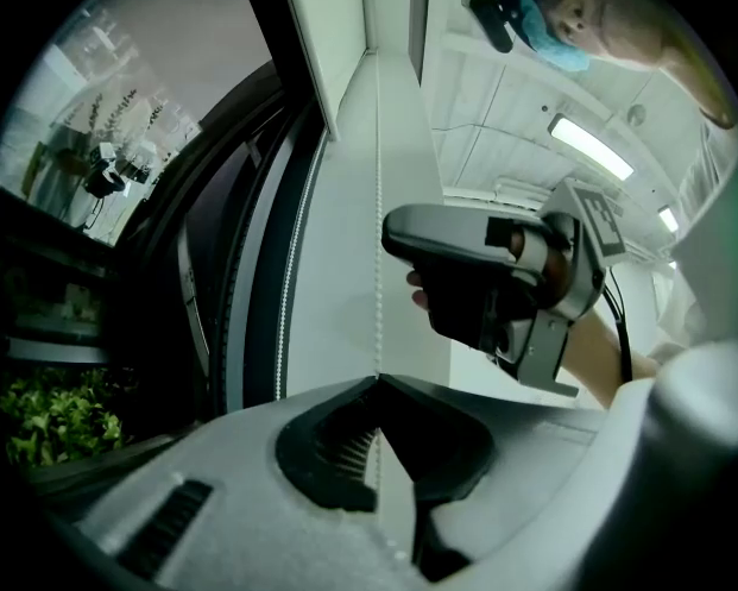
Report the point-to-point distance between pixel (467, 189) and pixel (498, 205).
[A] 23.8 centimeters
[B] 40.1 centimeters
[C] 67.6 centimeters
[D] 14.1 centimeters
B
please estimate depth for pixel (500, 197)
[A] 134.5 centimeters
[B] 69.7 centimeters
A
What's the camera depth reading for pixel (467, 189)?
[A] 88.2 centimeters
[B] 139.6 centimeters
B
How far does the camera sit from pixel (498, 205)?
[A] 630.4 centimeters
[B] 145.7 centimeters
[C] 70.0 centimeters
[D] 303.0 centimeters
B
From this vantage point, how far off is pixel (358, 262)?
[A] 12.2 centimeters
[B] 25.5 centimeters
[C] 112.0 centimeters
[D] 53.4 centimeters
B
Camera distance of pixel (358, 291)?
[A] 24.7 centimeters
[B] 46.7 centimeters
A
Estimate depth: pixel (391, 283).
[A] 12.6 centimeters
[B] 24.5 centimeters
B
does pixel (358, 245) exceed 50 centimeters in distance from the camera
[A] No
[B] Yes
A
